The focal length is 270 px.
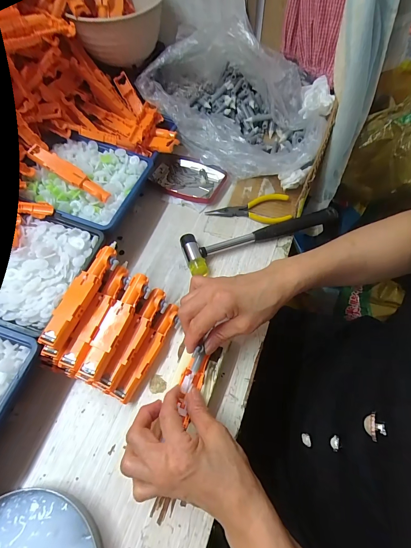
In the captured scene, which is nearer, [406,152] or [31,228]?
[31,228]

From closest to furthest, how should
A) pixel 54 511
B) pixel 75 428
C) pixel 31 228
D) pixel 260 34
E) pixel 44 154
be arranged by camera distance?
pixel 54 511, pixel 75 428, pixel 31 228, pixel 44 154, pixel 260 34

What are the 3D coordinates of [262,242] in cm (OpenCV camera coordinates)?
(8.2, -4.5, 39.5)

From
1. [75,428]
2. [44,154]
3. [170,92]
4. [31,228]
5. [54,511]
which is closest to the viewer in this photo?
[54,511]

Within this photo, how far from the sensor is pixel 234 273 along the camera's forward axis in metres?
0.383

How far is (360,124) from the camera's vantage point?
40.3 cm

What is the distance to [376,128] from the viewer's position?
0.887m

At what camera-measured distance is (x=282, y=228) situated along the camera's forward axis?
398 mm

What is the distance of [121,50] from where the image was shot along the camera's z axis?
43.8 centimetres

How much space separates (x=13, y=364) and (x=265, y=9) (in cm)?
77.2

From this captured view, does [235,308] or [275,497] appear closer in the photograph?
[235,308]

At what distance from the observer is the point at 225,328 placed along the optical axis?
0.275 m

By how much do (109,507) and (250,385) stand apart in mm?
180

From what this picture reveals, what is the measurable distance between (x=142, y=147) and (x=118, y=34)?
0.159m

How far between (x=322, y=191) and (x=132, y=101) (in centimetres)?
35.8

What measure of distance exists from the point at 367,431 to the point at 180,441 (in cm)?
14.5

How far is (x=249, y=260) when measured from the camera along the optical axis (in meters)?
0.386

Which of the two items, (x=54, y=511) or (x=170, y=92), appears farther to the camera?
(x=170, y=92)

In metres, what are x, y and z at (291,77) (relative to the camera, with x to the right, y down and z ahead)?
(0.142, -0.325, 0.454)

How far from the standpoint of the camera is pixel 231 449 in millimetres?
227

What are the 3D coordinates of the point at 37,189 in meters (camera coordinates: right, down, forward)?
(-0.230, -0.116, 0.375)

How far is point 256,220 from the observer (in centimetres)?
41.8

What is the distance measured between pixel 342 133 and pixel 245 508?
0.456 metres
